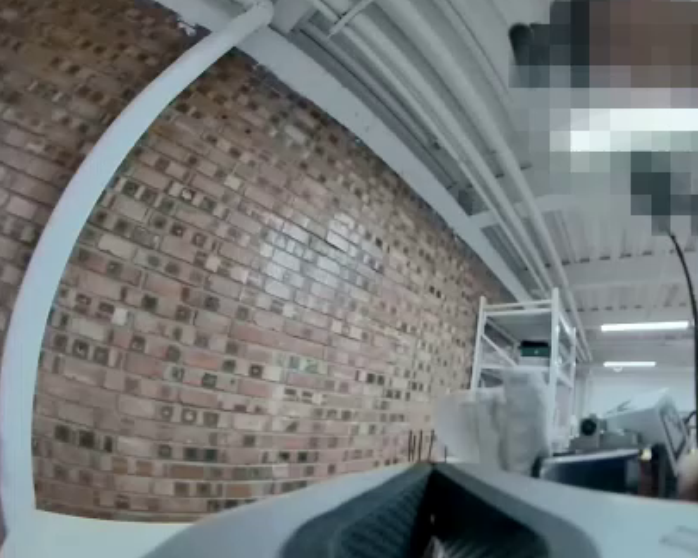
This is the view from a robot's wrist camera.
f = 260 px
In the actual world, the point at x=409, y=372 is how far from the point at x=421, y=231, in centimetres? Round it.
roughly 82 centimetres
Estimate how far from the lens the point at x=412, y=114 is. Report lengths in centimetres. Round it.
Looks like 166 centimetres.
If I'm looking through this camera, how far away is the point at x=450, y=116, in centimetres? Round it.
119 centimetres.
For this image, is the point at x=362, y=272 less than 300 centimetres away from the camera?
yes
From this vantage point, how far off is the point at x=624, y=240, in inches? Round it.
59 inches or so.
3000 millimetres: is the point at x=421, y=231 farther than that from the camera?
no
